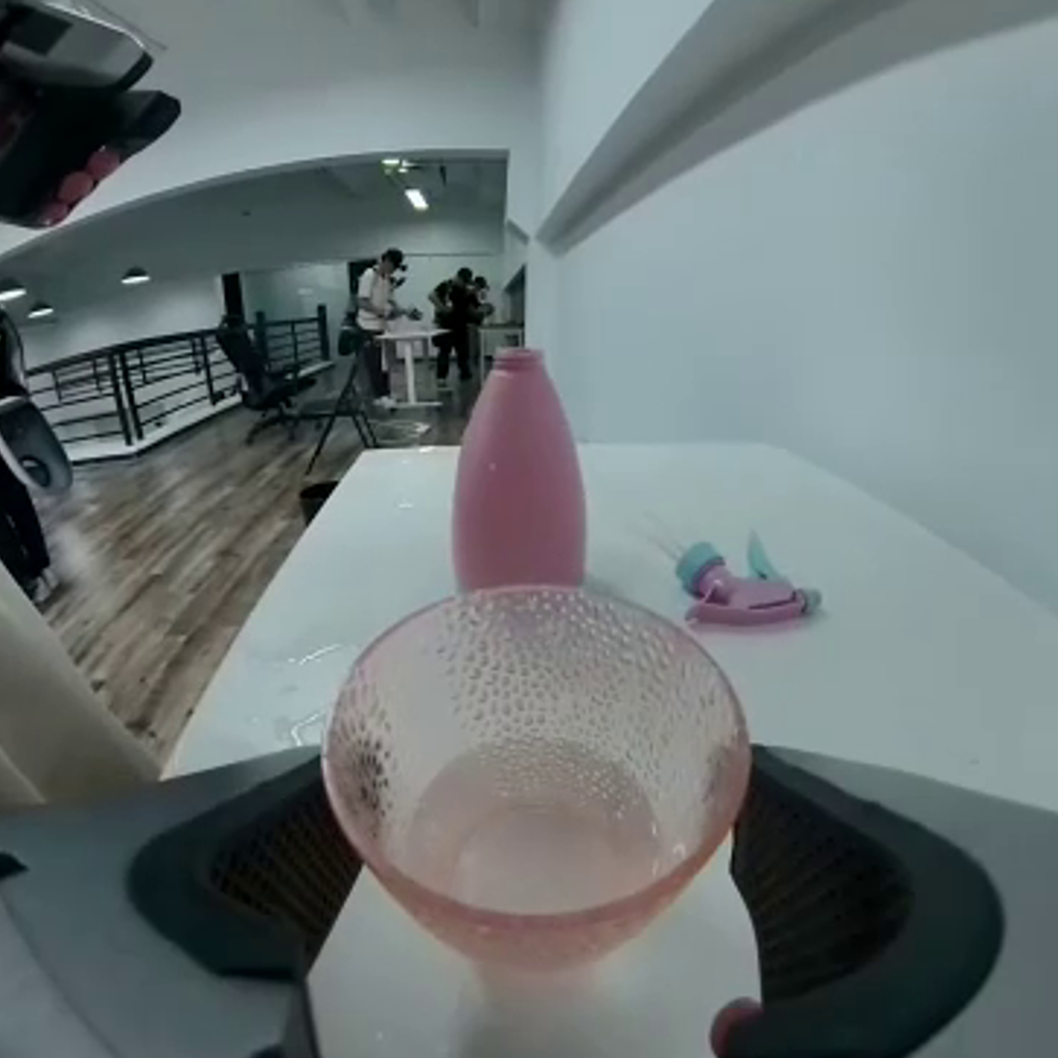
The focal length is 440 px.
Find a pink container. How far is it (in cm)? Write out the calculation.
Position in the image: (517, 476)
Opposite edges: (459, 469), (578, 469)
Apparent size = 578 - 459 = 119 px
Physical size ≈ 6.5 cm
Distance = focal length · physical size / apparent size = 440 · 6.5 / 119 = 24.0 cm
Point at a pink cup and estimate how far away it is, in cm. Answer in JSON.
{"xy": [534, 773], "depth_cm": 10.4}
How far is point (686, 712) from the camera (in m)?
0.09
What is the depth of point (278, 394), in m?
3.33
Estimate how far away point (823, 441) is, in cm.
57.6
